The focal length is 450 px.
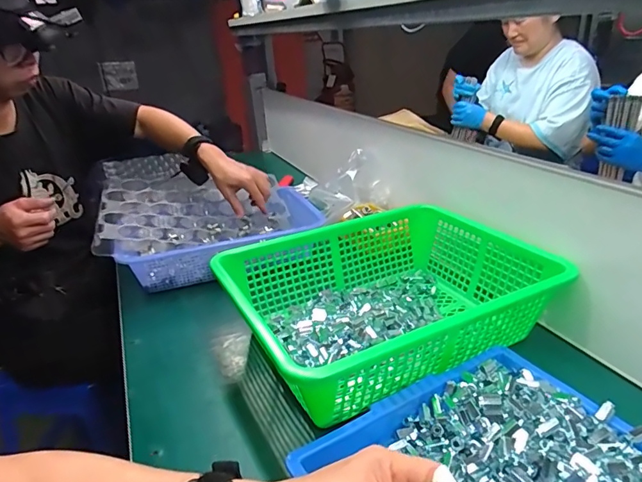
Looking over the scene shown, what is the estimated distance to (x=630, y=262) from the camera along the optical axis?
1.763ft

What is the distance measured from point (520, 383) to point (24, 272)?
95.0 centimetres

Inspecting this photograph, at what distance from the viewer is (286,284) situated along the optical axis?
2.273 ft

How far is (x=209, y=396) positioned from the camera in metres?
0.553

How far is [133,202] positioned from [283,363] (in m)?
0.579

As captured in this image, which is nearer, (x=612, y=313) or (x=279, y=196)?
(x=612, y=313)

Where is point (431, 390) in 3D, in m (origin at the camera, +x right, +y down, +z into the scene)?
(0.117, 0.158, 0.481)

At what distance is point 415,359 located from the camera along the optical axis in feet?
1.600

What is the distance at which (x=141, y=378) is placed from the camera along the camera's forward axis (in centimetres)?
56.9

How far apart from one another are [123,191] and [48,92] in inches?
9.84

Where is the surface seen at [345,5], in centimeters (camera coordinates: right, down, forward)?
(4.5, -43.8, 84.6)

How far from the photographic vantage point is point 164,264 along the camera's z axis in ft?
2.460

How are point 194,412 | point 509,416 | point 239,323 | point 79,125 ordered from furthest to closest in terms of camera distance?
point 79,125
point 239,323
point 194,412
point 509,416

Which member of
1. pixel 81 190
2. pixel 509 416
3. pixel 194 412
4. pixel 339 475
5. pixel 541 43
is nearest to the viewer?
pixel 339 475

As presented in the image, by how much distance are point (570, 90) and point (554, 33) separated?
211mm

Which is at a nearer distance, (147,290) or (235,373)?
(235,373)

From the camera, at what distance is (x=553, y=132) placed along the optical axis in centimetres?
138.8

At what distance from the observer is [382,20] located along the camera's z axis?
2.357 feet

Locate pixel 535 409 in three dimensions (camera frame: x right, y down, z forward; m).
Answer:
(0.207, 0.162, 0.438)

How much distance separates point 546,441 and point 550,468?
0.022 meters

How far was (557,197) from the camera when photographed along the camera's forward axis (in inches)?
23.94

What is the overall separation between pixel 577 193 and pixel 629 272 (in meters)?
0.112
